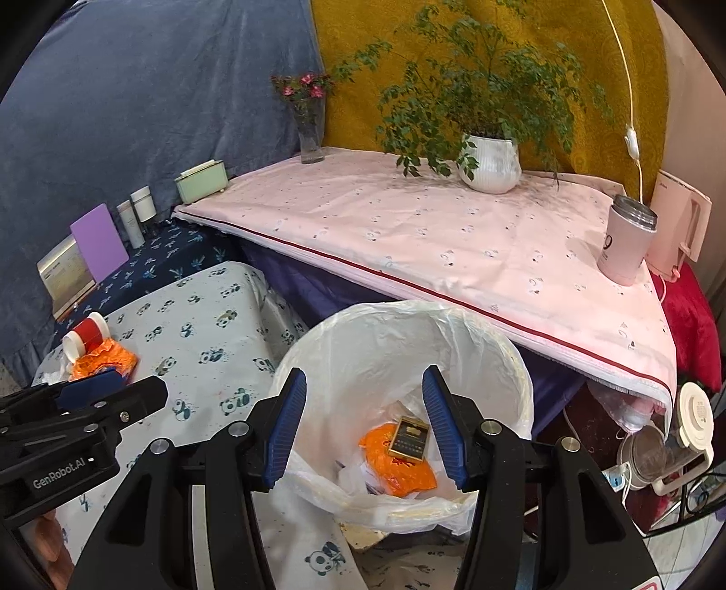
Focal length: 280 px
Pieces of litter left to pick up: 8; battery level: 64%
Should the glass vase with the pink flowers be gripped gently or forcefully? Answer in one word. Gently
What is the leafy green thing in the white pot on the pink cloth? A potted plant
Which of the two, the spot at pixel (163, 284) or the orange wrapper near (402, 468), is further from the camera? the spot at pixel (163, 284)
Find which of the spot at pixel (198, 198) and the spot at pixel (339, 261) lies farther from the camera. the spot at pixel (198, 198)
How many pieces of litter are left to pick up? There are 8 pieces of litter left to pick up.
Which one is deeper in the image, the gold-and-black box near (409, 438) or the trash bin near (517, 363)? the gold-and-black box
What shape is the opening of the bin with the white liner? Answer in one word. Round
